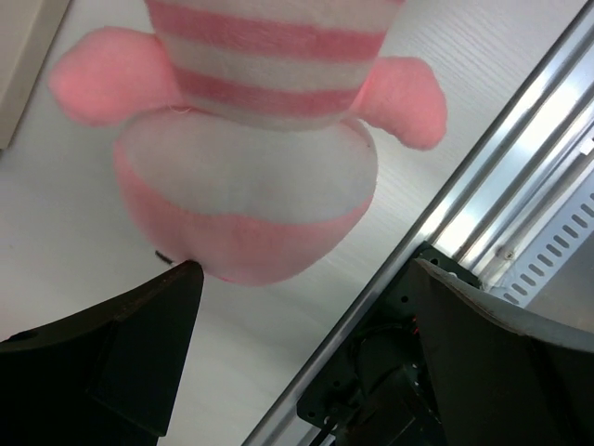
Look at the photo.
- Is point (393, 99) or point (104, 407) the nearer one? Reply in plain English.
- Point (104, 407), it seems.
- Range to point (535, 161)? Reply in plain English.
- That's 29.1 cm.
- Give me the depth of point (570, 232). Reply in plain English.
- The depth is 30.8 cm.
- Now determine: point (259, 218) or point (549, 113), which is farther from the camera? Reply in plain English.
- I'd go with point (549, 113).
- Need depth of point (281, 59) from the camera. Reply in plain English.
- It's about 9.7 cm away.
